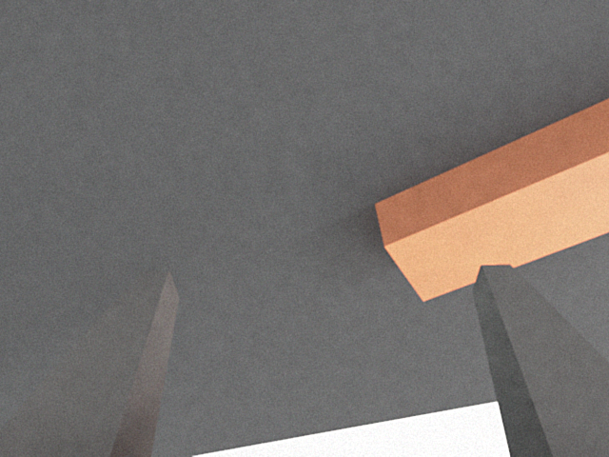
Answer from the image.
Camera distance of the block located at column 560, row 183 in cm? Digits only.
14.0
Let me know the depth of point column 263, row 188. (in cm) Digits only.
16.1
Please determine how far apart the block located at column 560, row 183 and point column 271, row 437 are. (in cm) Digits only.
21.9
